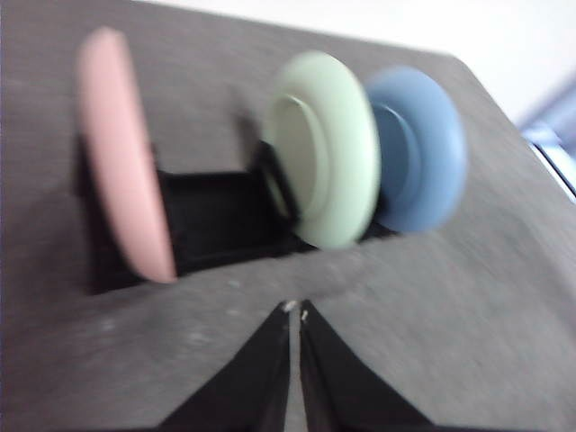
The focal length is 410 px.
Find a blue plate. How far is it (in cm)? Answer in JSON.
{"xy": [423, 141], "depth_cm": 40.2}
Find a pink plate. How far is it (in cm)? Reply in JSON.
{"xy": [121, 157], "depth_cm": 23.9}
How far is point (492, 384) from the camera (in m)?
0.501
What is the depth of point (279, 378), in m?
0.096
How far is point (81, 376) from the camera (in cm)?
32.3
